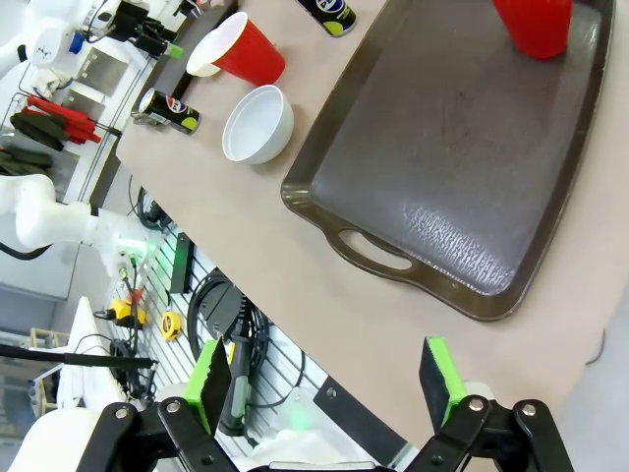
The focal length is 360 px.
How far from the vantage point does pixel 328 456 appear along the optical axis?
1.437ft

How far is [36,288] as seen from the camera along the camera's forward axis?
3646 mm

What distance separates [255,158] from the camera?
44.3 centimetres

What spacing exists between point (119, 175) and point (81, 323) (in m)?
3.311

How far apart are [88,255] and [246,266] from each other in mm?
4074

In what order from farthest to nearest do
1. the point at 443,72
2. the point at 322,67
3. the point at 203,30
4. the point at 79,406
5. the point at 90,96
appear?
1. the point at 90,96
2. the point at 79,406
3. the point at 203,30
4. the point at 322,67
5. the point at 443,72

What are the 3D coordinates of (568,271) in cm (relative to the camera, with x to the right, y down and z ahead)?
(19.7, 2.2, 23.4)

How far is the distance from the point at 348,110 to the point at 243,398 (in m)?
0.481

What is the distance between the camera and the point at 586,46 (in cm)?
24.4

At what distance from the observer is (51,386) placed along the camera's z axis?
81.88 inches

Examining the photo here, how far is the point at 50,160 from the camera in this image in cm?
345.2

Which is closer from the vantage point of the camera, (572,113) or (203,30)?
(572,113)

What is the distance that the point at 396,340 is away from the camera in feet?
1.021

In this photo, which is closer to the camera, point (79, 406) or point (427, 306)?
point (427, 306)

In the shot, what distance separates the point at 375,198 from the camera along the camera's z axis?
359 mm

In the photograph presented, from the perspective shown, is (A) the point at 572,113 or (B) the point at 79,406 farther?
(B) the point at 79,406

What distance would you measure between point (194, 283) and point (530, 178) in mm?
712

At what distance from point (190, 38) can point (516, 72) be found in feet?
2.795

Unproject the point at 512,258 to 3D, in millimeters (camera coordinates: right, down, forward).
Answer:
(159, 12, 264)

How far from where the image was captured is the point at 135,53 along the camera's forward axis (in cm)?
347.4

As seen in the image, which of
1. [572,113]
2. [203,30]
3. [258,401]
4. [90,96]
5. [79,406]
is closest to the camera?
[572,113]

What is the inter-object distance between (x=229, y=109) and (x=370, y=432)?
56.5 centimetres

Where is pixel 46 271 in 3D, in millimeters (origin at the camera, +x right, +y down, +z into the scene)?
(-3542, 364, 3678)
